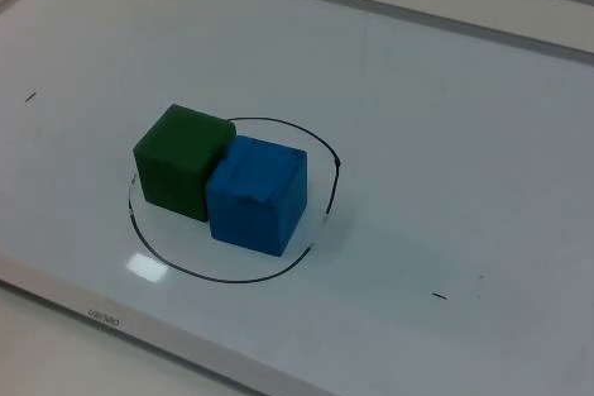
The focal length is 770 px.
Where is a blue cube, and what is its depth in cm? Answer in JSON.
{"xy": [257, 185], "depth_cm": 45.8}
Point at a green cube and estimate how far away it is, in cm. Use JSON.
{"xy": [178, 153], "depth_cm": 48.2}
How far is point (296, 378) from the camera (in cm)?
43.0
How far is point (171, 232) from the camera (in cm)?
50.6
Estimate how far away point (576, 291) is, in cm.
46.1
